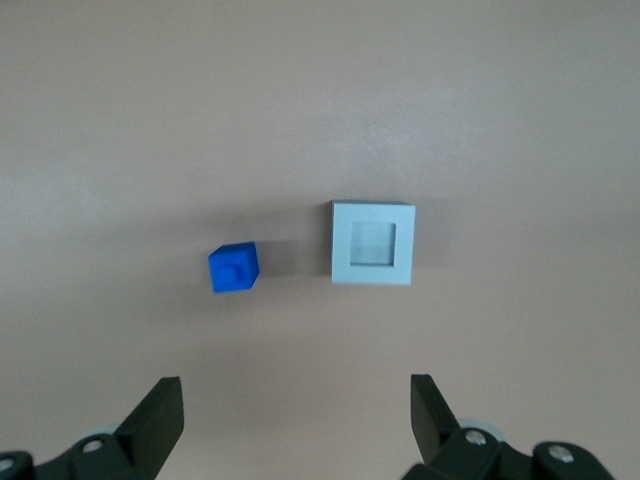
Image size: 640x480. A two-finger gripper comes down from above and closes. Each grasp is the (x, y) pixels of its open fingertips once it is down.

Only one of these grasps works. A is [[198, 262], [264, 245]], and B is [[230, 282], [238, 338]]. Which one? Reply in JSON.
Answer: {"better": "A", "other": "finger_hits_object"}

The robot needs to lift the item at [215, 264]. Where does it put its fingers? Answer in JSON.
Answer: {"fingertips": [[221, 299], [247, 234]]}

